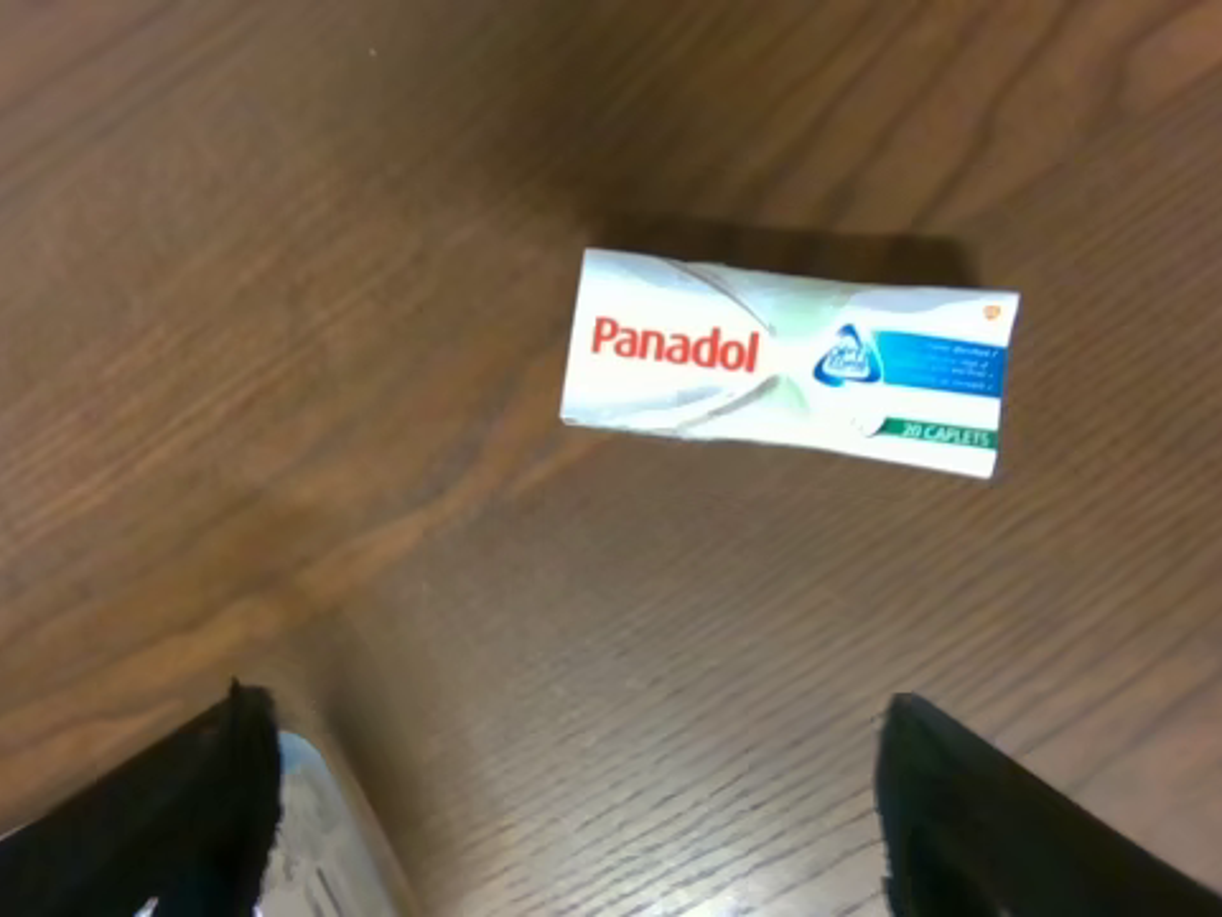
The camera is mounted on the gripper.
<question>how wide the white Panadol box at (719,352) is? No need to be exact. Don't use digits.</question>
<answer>five centimetres</answer>
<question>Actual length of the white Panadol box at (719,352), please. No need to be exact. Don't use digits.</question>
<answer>twelve centimetres</answer>
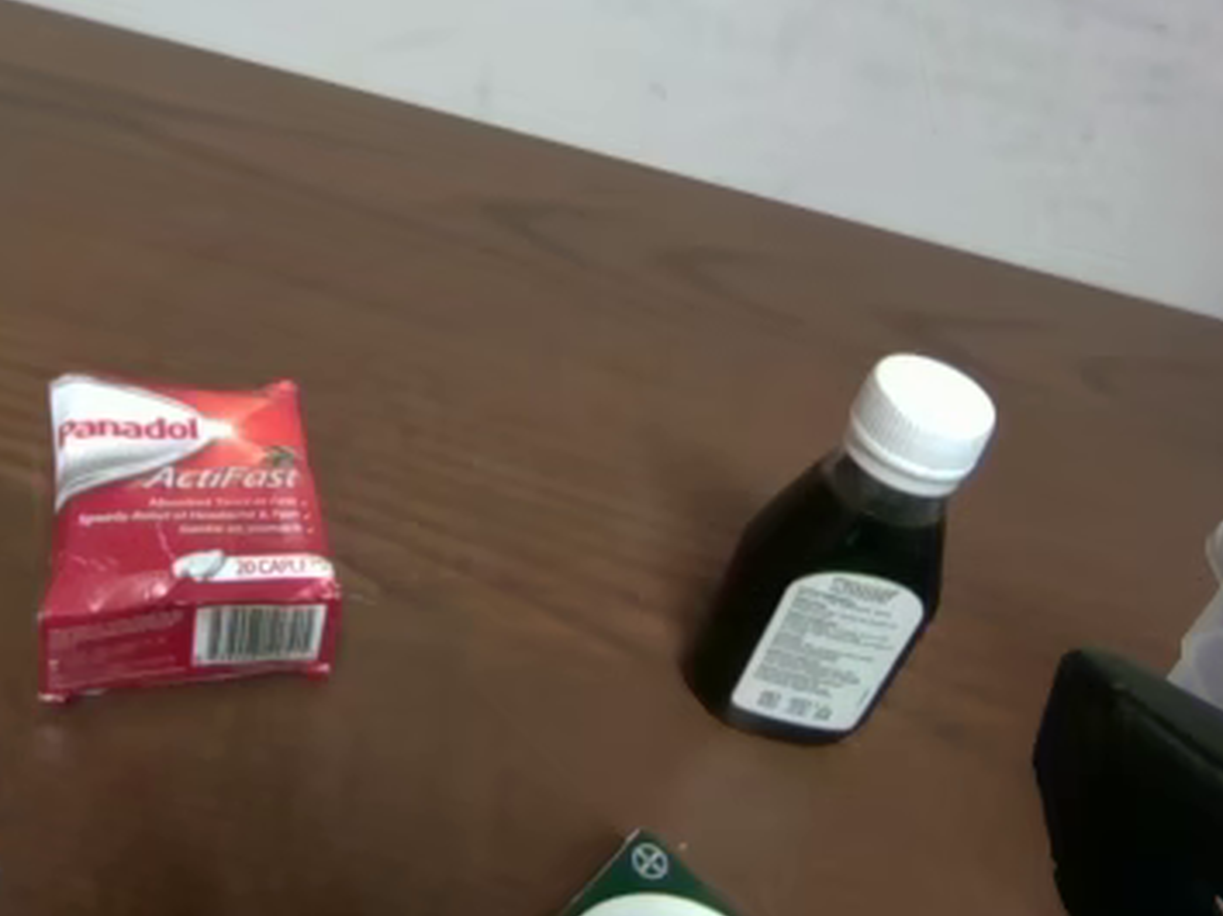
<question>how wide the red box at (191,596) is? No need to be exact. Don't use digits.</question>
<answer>six centimetres</answer>
